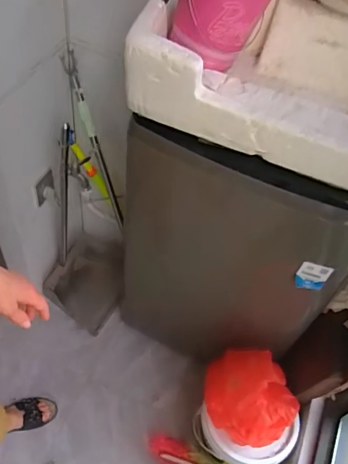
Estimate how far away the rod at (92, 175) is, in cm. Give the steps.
Opposite edges: (72, 143), (109, 200)
Actual size ≈ 20.8 cm
Apparent size = √((109 - 72)² + (200 - 143)²) = 68 px
Focal length ≈ 440 px
Depth = focal length × actual size / apparent size = 440 × 20.8 / 68 = 134.6 cm
